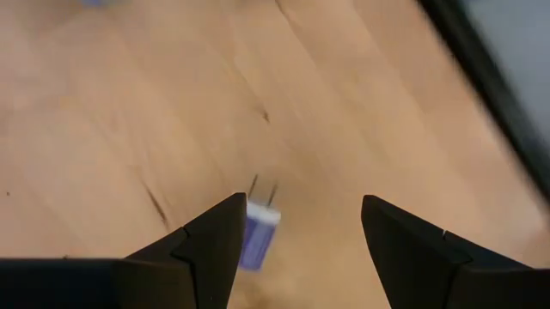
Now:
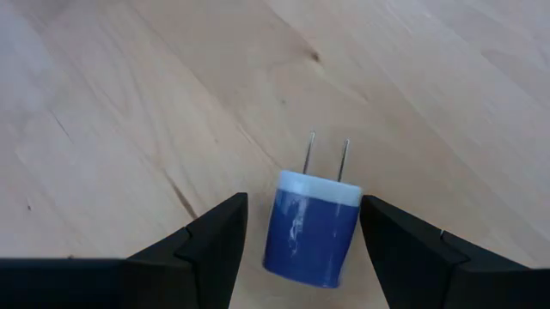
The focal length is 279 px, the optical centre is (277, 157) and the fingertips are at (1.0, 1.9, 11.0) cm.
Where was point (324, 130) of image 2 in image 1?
[264, 170]
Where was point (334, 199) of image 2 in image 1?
[264, 219]
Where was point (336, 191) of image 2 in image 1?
[266, 214]
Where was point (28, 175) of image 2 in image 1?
[11, 166]
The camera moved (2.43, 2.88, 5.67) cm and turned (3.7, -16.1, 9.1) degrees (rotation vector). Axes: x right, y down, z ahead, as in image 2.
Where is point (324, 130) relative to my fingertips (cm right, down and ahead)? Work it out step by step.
In image 1: (264, 170)
Lens distortion: small
Without the rotation = (264, 170) rotated by (-3.7, 16.1, -9.1) degrees = (347, 184)
Shift in y = 184 - 130 = 54 px
Pixels from centre = 184 - 157 = 27 px
Depth = (focal length * move down - pixels from centre * move ahead) / shift = (279 * 2.88 - 27 * 5.67) / 54 = (803.52 - 153.09) / 54 = 650.43 / 54 = 12.0 cm
Right of the camera = (x - centre x) * depth / focal length = (324 - 277) * 12.0 / 279 = 2.0 cm
Down from the camera = (y - centre y) * depth / focal length = (130 - 157) * 12.0 / 279 = -1.2 cm
From the fingertips = (right, down, depth) - fingertips = (2.0, -1.2, 12.0) - (1.0, 1.9, 11.0) = (1.0, -3.1, 1.0) cm
Between the fingers? no
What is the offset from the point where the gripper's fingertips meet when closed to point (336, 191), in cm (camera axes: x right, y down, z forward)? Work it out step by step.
In image 1: (266, 214)
Lens distortion: small
Without the rotation = (266, 214) rotated by (-3.7, 16.1, -9.1) degrees = (357, 230)
Shift in y = 230 - 191 = 39 px
Pixels from centre = 230 - 157 = 73 px
Depth = (focal length * move down - pixels from centre * move ahead) / shift = (279 * 2.88 - 73 * 5.67) / 39 = (803.52 - 413.91) / 39 = 389.61 / 39 = 10.0 cm
Right of the camera = (x - centre x) * depth / focal length = (336 - 277) * 10.0 / 279 = 2.1 cm
Down from the camera = (y - centre y) * depth / focal length = (191 - 157) * 10.0 / 279 = 1.2 cm
From the fingertips = (right, down, depth) - fingertips = (2.1, 1.2, 10.0) - (1.0, 1.9, 11.0) = (1.1, -0.7, -1.0) cm
Between the fingers? yes
